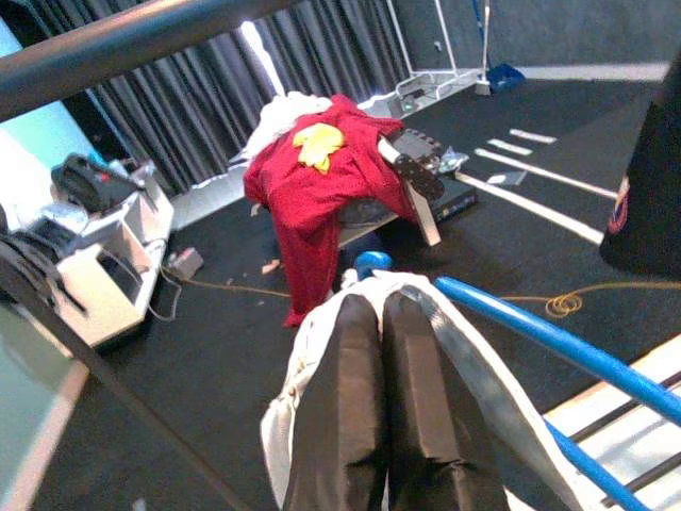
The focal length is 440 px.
the spot at [330, 214] z distance from camera: 4.2 feet
estimated 3D distance, the spot at [351, 157] to the spot at [60, 77]: 4.1 feet
the spot at [254, 174] observed depth: 5.6 feet
the spot at [60, 77] z distance from camera: 0.5 feet
depth of the spot at [309, 119]: 5.3 feet
point-to-point distance the spot at [305, 121]–the spot at [254, 174]: 1.0 feet
